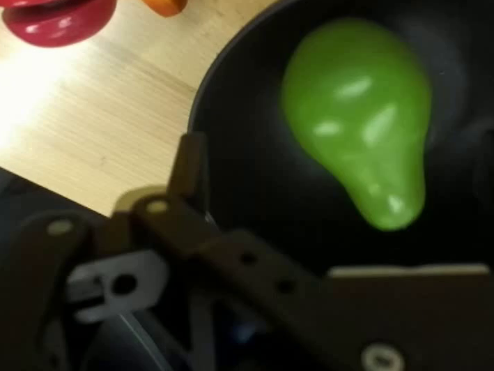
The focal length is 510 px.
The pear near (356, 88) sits 20 cm from the camera.
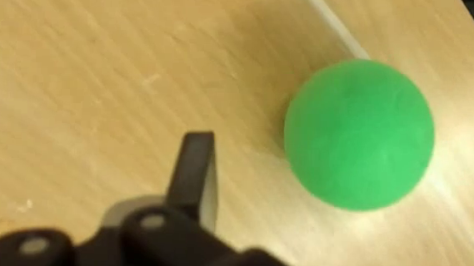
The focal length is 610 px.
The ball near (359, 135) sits 22 cm from the camera.
